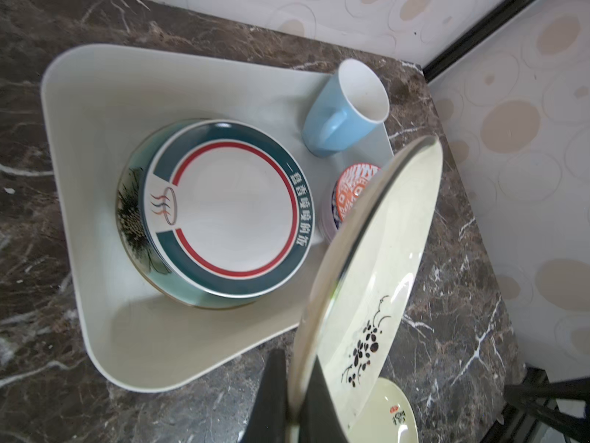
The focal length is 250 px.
Question: Please estimate how far the white blue-rimmed plate at x=223, y=207 lies from the teal flower plate at x=132, y=219. (Unit: centimeters) Digits only.
Answer: 8.6

Question: I want the one farther from the camera, the teal flower plate at x=132, y=219 or the black flower sprig at x=373, y=347.
Answer: teal flower plate

Question: Measure how far the black flower sprig at x=373, y=347 and point x=521, y=155 are from each other. (Unit: centimeters) Digits only.
Answer: 61.9

Question: Could you tell me how far apart point x=534, y=272 and point x=92, y=313 really are? (Unit: centimeters) Digits only.
Answer: 78.7

Question: how far away is the white blue-rimmed plate at x=223, y=207 from the camera in this shot
(Unit: centimeters) Digits only.
Answer: 27.6

Question: So which is further, point x=534, y=272 or point x=92, y=313?
Answer: point x=534, y=272

Question: Estimate how far from the lens point x=47, y=122 is. (Unit: centimeters) Digits only.
Answer: 16.9

